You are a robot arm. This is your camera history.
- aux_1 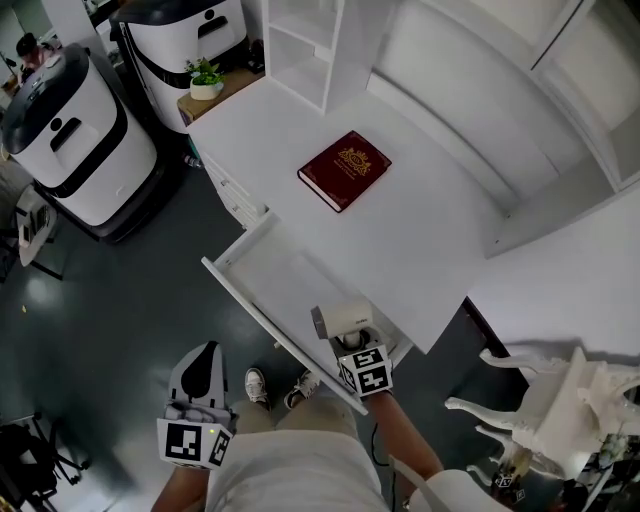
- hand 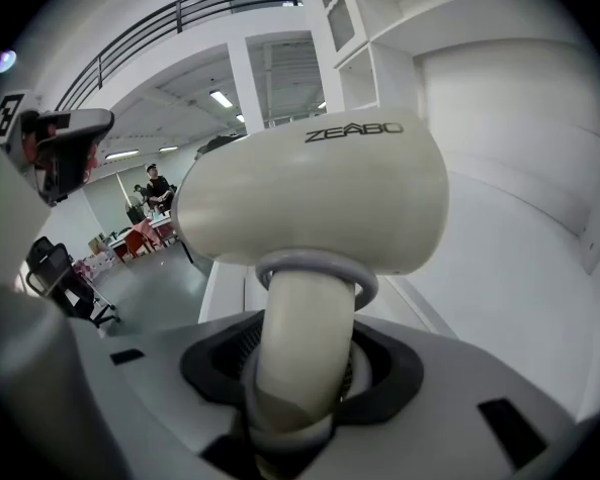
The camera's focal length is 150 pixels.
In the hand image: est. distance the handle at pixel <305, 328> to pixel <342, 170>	7 centimeters
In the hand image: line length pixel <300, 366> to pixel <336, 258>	5 centimeters
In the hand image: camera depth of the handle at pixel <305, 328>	6 centimeters
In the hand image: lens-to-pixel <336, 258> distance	7 centimeters
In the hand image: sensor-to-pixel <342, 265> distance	7 centimeters
